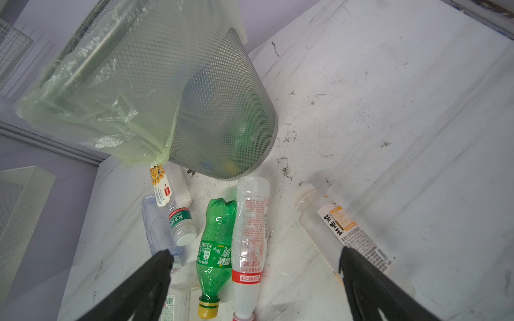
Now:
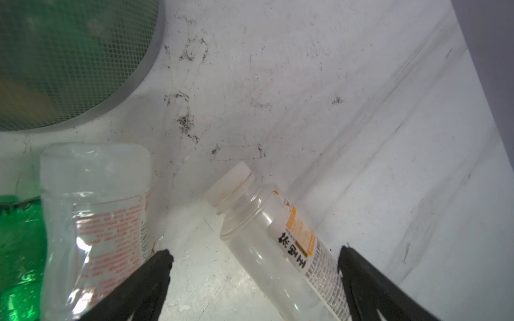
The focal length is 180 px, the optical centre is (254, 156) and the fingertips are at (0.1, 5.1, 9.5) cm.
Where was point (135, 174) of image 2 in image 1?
[263, 189]
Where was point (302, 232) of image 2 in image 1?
[343, 219]
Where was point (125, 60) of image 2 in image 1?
[262, 147]
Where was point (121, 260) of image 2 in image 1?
[257, 223]
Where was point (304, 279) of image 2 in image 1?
[340, 240]
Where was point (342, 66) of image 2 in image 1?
[387, 121]
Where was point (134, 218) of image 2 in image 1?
[262, 206]
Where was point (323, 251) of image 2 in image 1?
[360, 234]
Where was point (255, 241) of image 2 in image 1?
[313, 220]
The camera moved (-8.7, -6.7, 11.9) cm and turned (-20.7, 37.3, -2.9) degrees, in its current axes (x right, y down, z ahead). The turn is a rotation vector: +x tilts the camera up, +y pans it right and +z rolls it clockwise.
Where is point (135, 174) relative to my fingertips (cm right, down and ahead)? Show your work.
Same point in image 1: (263, 189)
Lens distortion: small, but non-square pixels can throw off triangulation
Estimated depth ~ 12.0 cm
Right of the camera = (x - centre x) * depth / focal length = (135 - 254) * 12.0 / 180 = -7.9 cm
Down from the camera = (y - centre y) * depth / focal length = (174 - 156) * 12.0 / 180 = 1.2 cm
Offset = (right, down, depth) - fingertips = (-7.9, 1.2, 12.0) - (0.1, 5.1, 9.5) = (-8.0, -3.9, 2.5) cm
If I closed now, would that point be between the fingertips? no
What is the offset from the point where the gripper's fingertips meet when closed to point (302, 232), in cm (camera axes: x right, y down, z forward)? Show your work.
Same point in image 1: (343, 219)
Lens distortion: small
Corrected for the turn = (343, 219) rotated by (20.7, -37.3, 2.9) degrees = (215, 148)
Disparity in x = 215 - 302 = -87 px
Pixels from centre = 215 - 254 = -39 px
Depth = (focal length * move right - pixels from centre * move ahead) / disparity = (180 * (-8.7) - (-39) * 11.9) / (-87) = (-1566 - (-464.1)) / (-87) = -1101.9 / (-87) = 12.7 cm
Right of the camera ~ 3.5 cm
Down from the camera ~ 5.0 cm
Offset = (right, down, depth) - fingertips = (3.5, 5.0, 12.7) - (0.1, 5.1, 9.5) = (3.4, -0.1, 3.2) cm
If I closed now, would that point be between the fingertips? no
